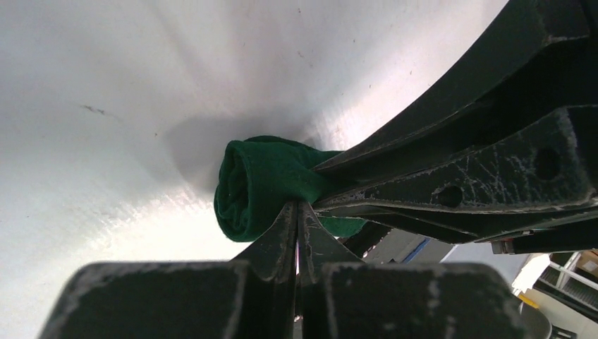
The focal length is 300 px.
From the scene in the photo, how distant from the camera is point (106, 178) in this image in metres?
0.134

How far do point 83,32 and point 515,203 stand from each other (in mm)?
154

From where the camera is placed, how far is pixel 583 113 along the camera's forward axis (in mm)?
66

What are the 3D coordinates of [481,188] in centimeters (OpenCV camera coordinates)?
(5.4, 0.5, 9.0)

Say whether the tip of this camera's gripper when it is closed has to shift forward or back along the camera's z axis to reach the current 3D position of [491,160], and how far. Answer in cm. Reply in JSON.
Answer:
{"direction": "back", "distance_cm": 6.2}

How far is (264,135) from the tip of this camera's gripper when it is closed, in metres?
0.048

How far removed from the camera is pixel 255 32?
14.8 cm

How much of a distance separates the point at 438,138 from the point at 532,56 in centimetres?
4.4

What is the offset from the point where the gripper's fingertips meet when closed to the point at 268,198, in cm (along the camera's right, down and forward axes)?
(-1.3, -0.5, -1.1)

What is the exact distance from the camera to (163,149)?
0.144 metres

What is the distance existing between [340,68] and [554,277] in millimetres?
4434

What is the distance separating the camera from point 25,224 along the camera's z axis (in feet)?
0.405

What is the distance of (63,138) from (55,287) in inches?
2.83

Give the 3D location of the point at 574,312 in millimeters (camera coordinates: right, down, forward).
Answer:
(2711, 1402, 2981)

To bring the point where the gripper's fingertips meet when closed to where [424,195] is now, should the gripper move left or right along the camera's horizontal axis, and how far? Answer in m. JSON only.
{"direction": "right", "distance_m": 0.046}

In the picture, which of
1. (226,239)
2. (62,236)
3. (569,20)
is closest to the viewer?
(569,20)

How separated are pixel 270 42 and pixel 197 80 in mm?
43

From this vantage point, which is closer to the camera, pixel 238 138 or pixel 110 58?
pixel 110 58

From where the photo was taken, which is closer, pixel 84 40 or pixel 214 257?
pixel 84 40

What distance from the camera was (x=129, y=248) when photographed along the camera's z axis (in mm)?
152

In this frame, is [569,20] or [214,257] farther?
[214,257]

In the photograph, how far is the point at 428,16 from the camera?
0.211 metres

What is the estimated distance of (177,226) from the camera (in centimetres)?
16.2

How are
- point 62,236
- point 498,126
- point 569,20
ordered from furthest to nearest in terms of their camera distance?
1. point 62,236
2. point 498,126
3. point 569,20

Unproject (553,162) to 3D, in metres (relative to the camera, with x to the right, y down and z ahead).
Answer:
(0.059, -0.002, 0.070)

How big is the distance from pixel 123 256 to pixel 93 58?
0.307 feet

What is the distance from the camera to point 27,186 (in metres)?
0.119
